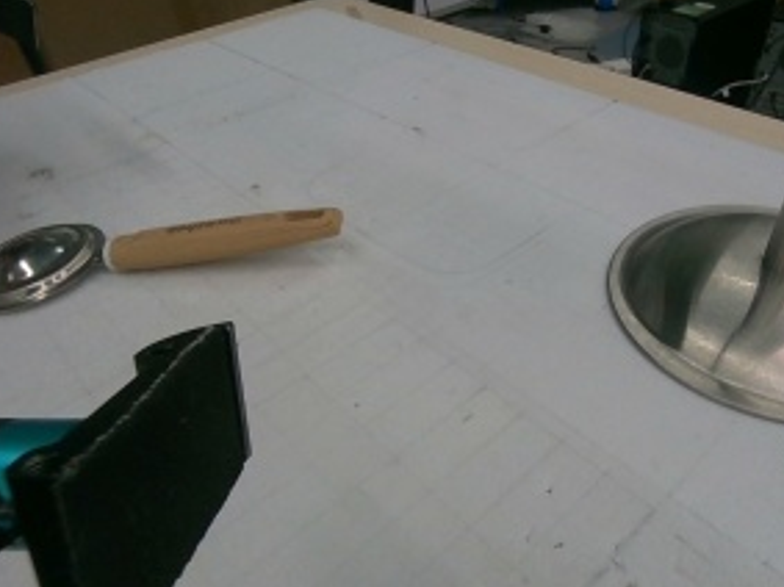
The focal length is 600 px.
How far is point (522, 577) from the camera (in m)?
0.186
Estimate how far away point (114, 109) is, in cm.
47.2
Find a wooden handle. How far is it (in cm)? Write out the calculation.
Position in the image: (231, 236)
Edges: (105, 255), (341, 222)
Size in pixels = sqrt((341 - 105)**2 + (255 - 222)**2) = 238 px
Physical size ~ 12.1 cm
Distance = focal length * physical size / size in pixels = 600 * 12.1 / 238 = 30.5 cm
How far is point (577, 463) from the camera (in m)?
0.215
